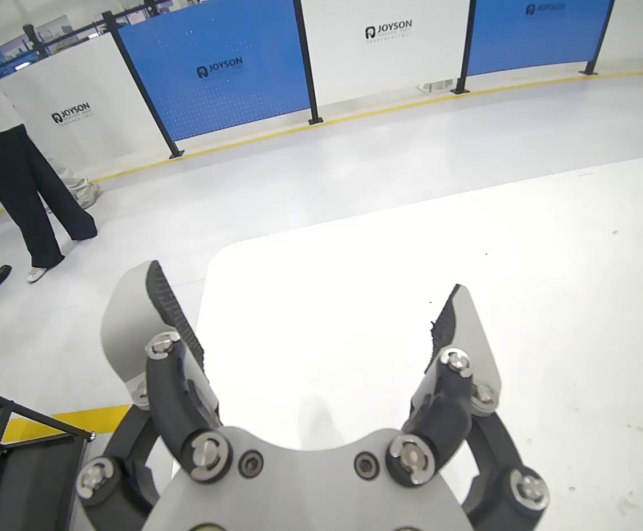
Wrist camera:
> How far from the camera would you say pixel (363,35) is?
Pixel (363,35) sits about 212.8 cm away.
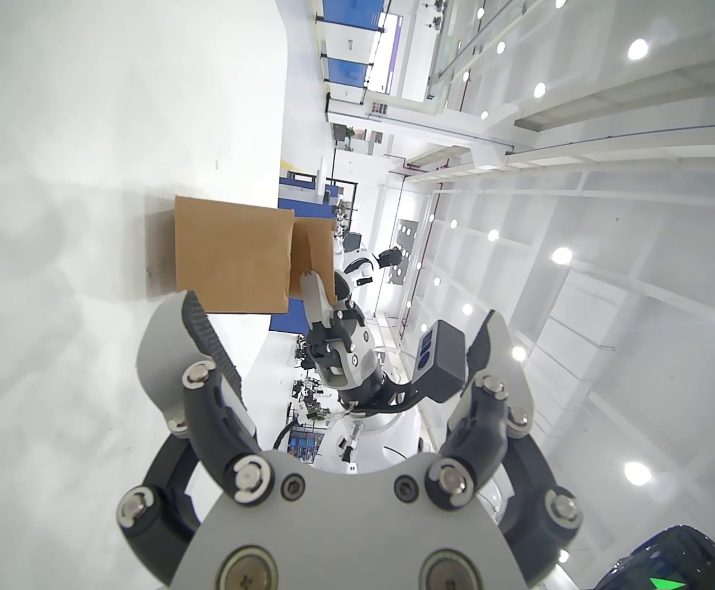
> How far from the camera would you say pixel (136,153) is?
Pixel (136,153) sits about 16.1 cm away.
